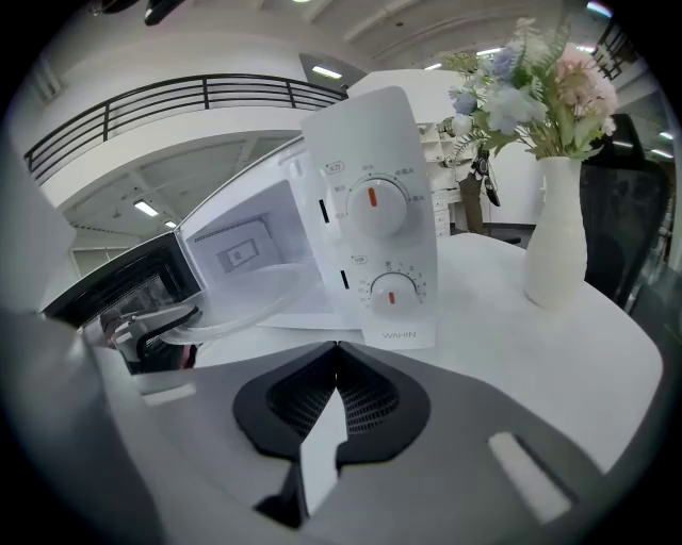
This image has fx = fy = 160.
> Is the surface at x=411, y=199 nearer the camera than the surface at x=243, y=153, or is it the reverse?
The surface at x=411, y=199.
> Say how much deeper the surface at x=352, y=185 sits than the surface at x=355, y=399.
0.021 m.
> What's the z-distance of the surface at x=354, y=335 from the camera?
0.227 m.
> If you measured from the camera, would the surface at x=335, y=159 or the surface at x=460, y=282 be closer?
The surface at x=335, y=159.
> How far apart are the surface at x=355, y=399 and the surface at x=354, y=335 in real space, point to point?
0.145 m.
